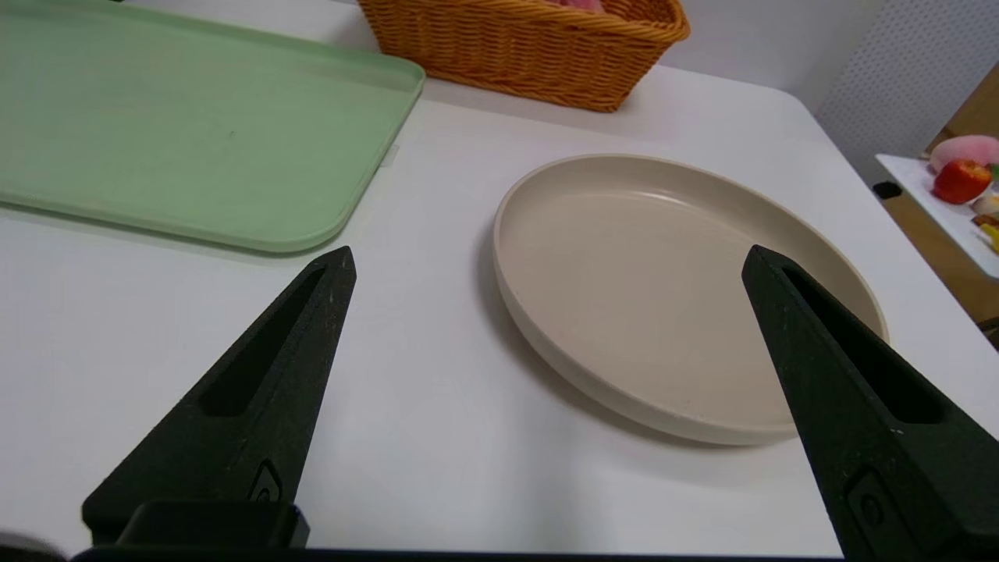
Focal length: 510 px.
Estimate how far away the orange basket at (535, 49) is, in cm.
44.5
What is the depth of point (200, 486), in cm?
6.5
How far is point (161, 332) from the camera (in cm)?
22.3
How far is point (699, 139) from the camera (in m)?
0.463
